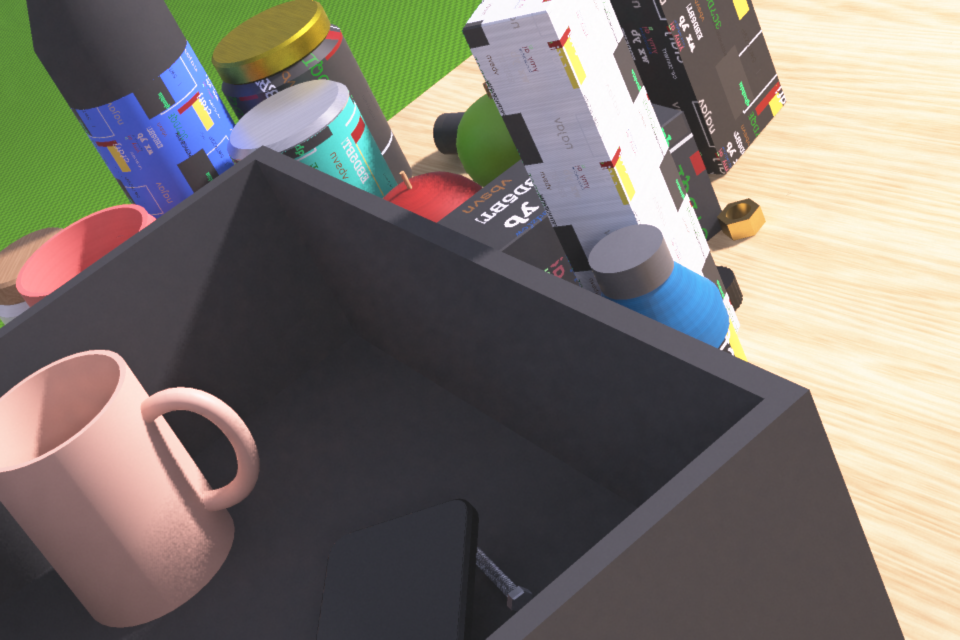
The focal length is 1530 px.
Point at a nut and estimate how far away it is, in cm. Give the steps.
Position in the image: (741, 219)
Endpoints: (721, 226), (761, 211)
Apparent size = √((761 − 721)² + (226 − 211)²) = 43 px
Physical size ≈ 2.1 cm
Distance = focal length × physical size ÷ apparent size = 1530 × 2.1 ÷ 43 = 74.7 cm
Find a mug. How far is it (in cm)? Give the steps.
Position in the image: (118, 485)
Endpoints: (46, 366), (212, 576)
Apparent size = √((212 − 46)² + (576 − 366)²) = 268 px
Physical size ≈ 12.6 cm
Distance = focal length × physical size ÷ apparent size = 1530 × 12.6 ÷ 268 = 71.9 cm
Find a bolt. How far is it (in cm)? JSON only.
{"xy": [503, 582], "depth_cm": 61.7}
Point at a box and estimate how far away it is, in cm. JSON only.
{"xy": [585, 128], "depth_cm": 59.8}
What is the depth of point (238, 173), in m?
0.769
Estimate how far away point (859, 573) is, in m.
0.498
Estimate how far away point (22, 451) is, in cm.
71.9
